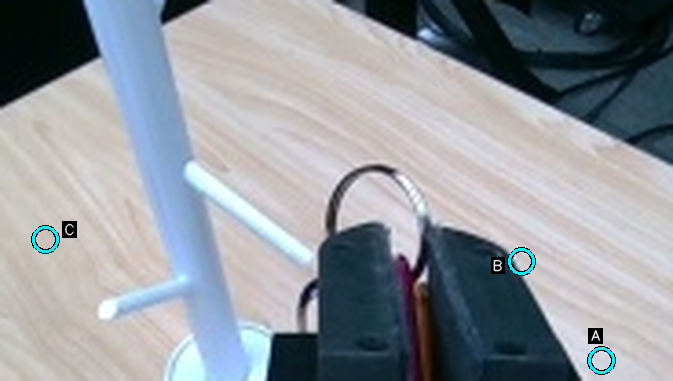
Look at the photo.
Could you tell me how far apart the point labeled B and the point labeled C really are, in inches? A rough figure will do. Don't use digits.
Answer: eleven inches
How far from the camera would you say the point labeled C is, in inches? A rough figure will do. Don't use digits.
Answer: eighteen inches
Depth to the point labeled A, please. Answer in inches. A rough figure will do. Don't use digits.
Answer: fourteen inches
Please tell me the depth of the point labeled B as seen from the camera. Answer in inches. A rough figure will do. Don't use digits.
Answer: sixteen inches
